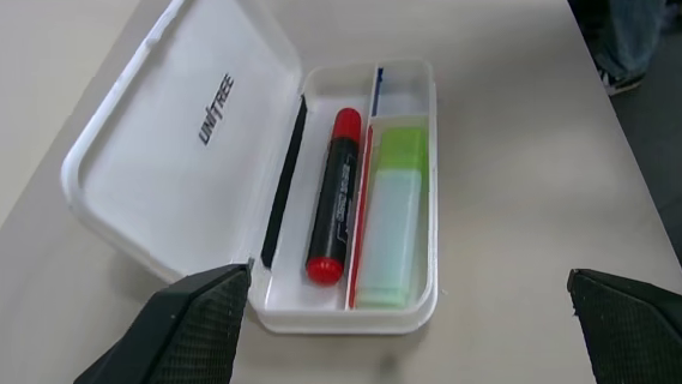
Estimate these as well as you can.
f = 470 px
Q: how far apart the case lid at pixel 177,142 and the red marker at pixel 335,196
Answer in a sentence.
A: The distance is about 7.7 cm.
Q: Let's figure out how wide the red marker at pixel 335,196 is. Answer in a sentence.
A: My estimate is 1.6 cm.
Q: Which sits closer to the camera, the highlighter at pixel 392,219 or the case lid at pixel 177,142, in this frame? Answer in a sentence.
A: The closer one is the case lid.
